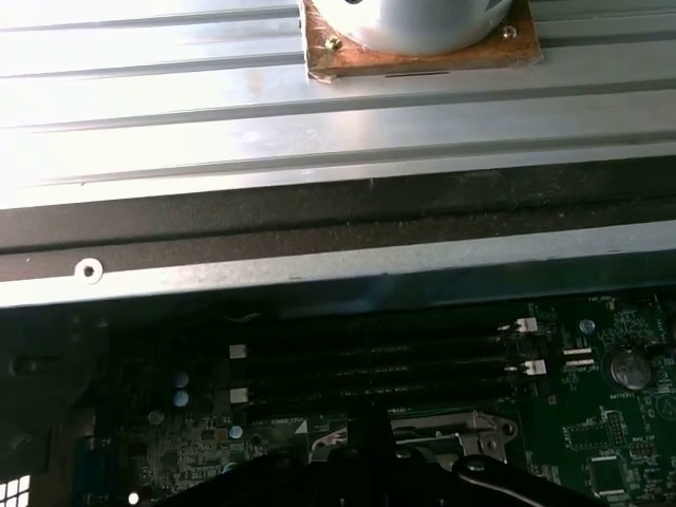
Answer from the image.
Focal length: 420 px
Of the pair the point at [202, 282] and the socket seen at [423, 428], the one farther out is the socket seen at [423, 428].
The direct distance between the point at [482, 58] and the socket seen at [423, 428] works out to 24 cm.
Of the point at [482, 58] and the point at [256, 202], the one nearer the lens is the point at [256, 202].
Looking at the point at [632, 169] and the point at [144, 86], the camera sits closer to the point at [632, 169].
The 3D distance between the point at [256, 202] and the point at [202, 282] comes to 2 cm.
The camera sees the point at [471, 79] at a depth of 28 cm.
